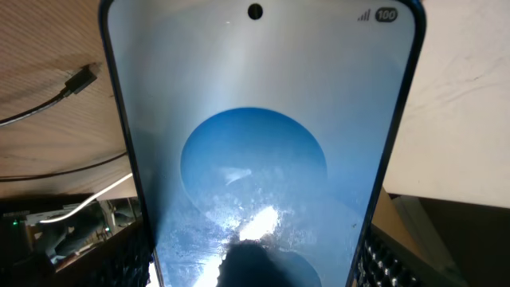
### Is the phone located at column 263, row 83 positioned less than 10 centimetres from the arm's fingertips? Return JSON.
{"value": true}

